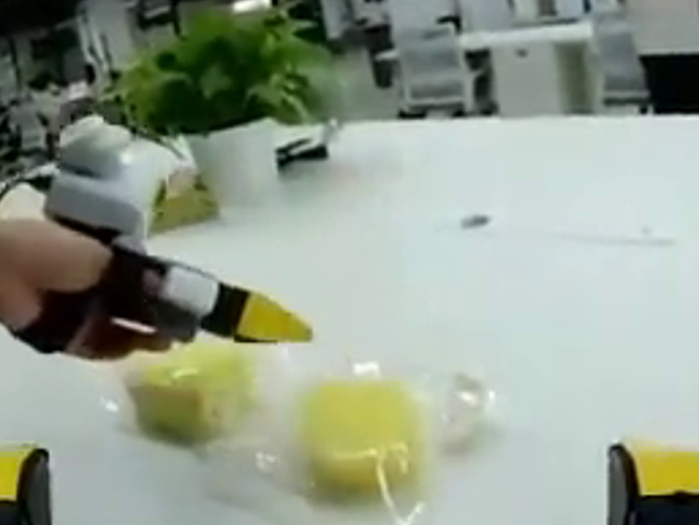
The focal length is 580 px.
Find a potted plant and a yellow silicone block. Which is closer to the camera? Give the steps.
Potted plant: pixel (240, 74), depth ≈ 89.3 cm
Yellow silicone block: pixel (360, 428), depth ≈ 32.6 cm
Depths: 32.6 < 89.3
Closer to the camera: yellow silicone block
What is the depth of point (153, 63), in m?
0.895
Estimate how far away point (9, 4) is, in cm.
488.0
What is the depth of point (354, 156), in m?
1.126
